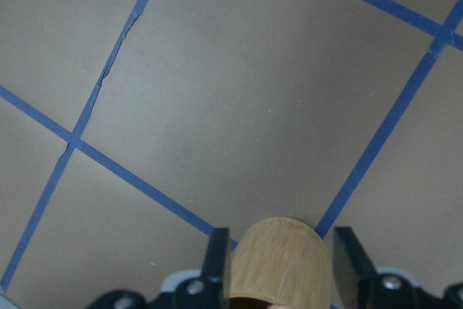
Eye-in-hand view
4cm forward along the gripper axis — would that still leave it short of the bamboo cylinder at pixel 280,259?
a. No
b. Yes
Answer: b
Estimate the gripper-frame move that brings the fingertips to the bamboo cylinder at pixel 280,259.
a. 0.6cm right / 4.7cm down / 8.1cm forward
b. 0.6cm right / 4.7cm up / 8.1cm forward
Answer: a
